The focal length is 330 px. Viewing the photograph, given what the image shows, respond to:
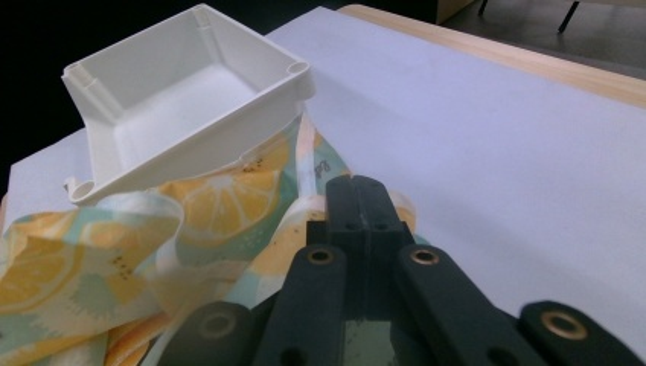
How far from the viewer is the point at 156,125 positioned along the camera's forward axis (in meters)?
0.418

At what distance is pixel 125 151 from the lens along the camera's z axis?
0.392 m

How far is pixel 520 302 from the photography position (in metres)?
0.184

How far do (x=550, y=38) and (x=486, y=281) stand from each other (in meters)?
1.639

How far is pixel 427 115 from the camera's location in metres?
0.305

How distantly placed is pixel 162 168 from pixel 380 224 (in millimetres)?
194

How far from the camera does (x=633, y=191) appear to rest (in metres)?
0.209

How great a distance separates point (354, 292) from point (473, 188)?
0.623 feet

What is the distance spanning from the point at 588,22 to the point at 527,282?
68.65 inches

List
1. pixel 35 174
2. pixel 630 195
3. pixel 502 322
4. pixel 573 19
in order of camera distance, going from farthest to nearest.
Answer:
pixel 573 19 → pixel 35 174 → pixel 630 195 → pixel 502 322

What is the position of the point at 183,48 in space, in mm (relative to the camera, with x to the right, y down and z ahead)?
(-191, -185, 453)

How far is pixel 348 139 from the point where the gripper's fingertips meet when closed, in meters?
0.203

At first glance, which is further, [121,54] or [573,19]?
[573,19]

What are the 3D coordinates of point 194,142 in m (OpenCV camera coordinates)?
(-0.090, -0.028, 0.233)

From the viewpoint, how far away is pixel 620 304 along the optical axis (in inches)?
6.74

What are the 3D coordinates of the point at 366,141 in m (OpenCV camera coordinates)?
(0.040, -0.038, 0.303)

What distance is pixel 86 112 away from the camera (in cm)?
40.2

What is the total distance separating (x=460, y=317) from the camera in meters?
0.052

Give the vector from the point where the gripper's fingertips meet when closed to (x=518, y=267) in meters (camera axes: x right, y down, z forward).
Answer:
(0.108, 0.044, 0.084)

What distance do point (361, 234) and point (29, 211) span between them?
1.412 feet

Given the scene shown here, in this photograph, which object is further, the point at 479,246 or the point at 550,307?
the point at 479,246

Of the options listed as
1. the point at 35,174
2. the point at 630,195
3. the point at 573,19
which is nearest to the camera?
the point at 630,195

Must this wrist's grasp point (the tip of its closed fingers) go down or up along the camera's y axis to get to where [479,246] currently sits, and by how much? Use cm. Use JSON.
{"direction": "down", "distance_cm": 3.4}

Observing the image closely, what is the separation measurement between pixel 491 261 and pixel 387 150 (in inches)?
4.88

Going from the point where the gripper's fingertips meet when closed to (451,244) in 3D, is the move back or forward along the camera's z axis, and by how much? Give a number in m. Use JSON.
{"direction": "forward", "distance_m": 0.104}

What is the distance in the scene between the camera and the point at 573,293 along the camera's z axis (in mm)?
180

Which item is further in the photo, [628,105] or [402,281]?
[628,105]
